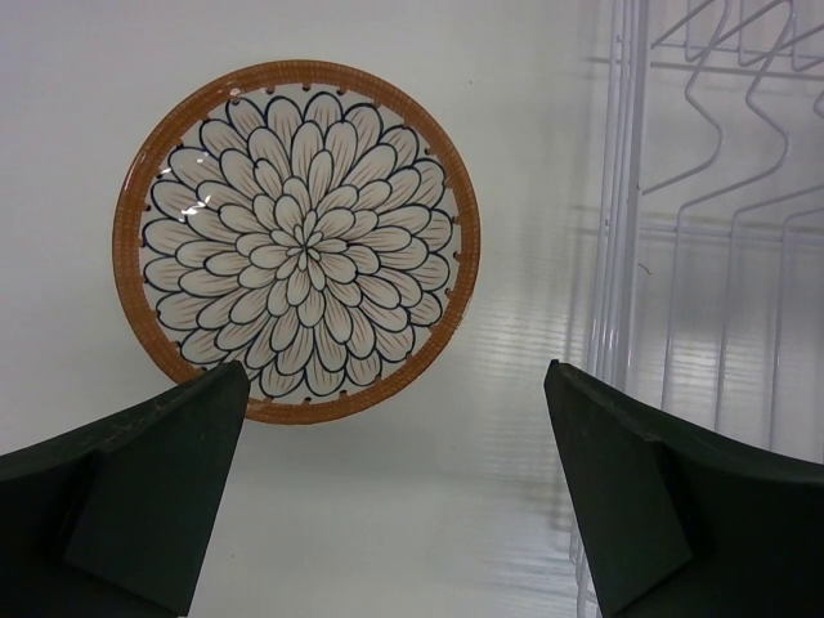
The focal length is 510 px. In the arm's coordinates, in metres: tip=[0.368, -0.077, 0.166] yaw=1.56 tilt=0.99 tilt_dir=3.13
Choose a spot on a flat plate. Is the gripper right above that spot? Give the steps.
Flat plate: pixel (296, 241)
Spot straight below the gripper: (405, 370)
Gap right in the image ~ -0.065 m
Gap up in the image ~ 0.078 m
Image right, in the arm's axes = (cos(yaw), sin(yaw)) = (cos(1.56), sin(1.56)) = (0.011, 1.000)
Image up, in the arm's axes = (-sin(yaw), cos(yaw)) = (-1.000, 0.011)
Move = gap right * image right + gap up * image up = -0.065 * (0.011, 1.000) + 0.078 * (-1.000, 0.011) = (-0.079, -0.064) m
Target = tip + move = (0.368, -0.077) + (-0.079, -0.064) = (0.289, -0.141) m
Length of the move = sqrt((-0.079)**2 + (-0.064)**2) = 0.102 m
Lined up (within 0.02 m)? 0.102 >= 0.02, so no
